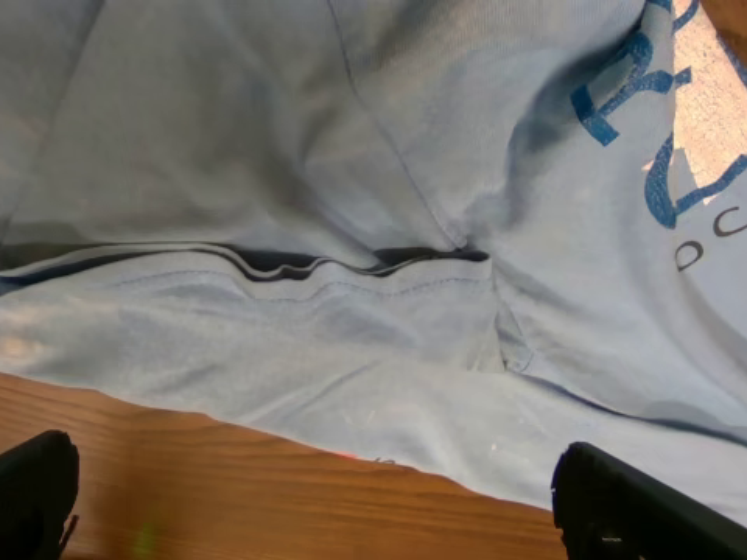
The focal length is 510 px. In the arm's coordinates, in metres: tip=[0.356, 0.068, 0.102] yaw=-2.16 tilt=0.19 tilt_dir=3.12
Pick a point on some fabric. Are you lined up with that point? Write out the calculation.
Fabric: at (402, 231)
Where the gripper would land: (286, 197)
Offset right in the picture ≈ 0.045 m
Offset up in the picture ≈ -0.015 m
Picture right, in the arm's axes = (cos(yaw), sin(yaw)) = (cos(-2.16), sin(-2.16)) = (-0.556, -0.831)
Picture up, in the arm's axes = (-sin(yaw), cos(yaw)) = (0.831, -0.556)
Move = offset right · picture right + offset up · picture up = 0.045 · (-0.556, -0.831) + (-0.015) · (0.831, -0.556) = (-0.037, -0.029) m
New position = tip + move = (0.356, 0.068) + (-0.037, -0.029) = (0.319, 0.039) m
Length of the move = √((-0.037)² + (-0.029)²) = 0.047 m
Lined up (within 0.02 m)? 0.047 ≥ 0.02, so no
